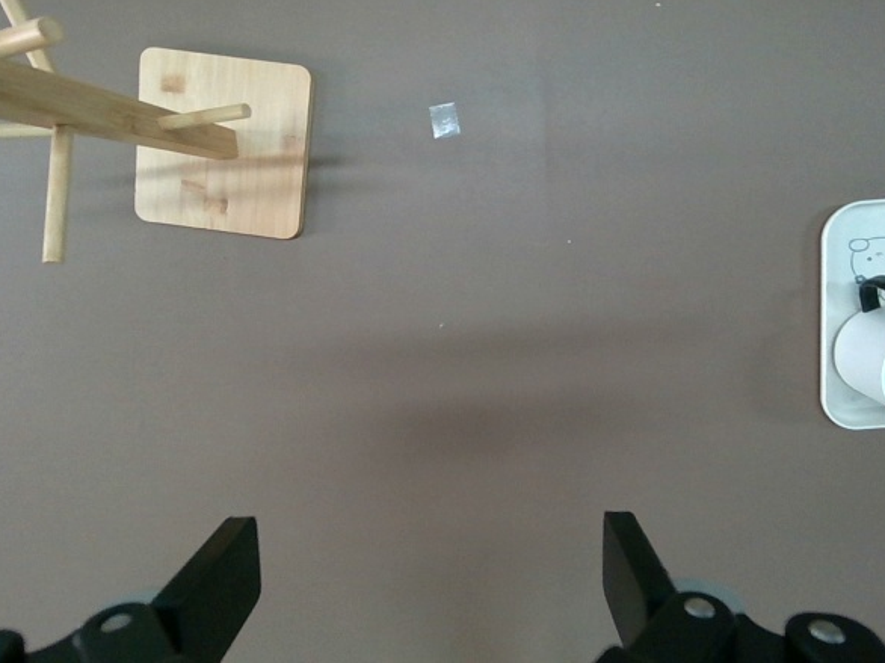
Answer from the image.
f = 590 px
Counting only the direction the gripper points, the wooden peg at column 59, row 175 is ahead of the jaw tips by 175 millimeters.
For the jaws to point directly at the wooden peg at column 59, row 175, the camera frame direction is up.
Lining my fingers up with the wooden peg at column 59, row 175 takes a sideways move of 223 millimeters left.
